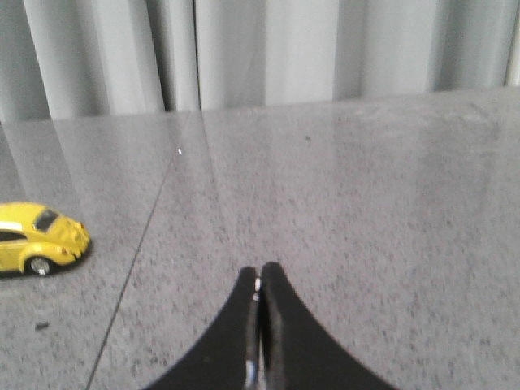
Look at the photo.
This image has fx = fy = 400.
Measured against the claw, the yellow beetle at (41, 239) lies left.
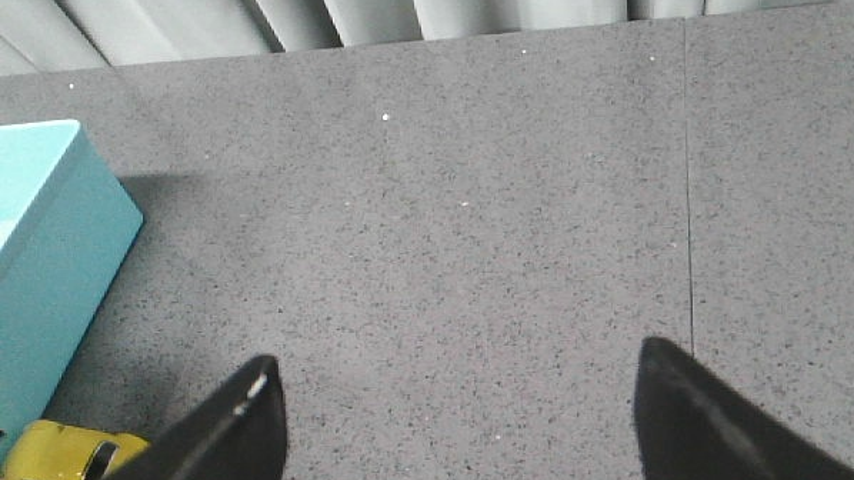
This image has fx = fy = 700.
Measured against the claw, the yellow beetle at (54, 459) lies left.
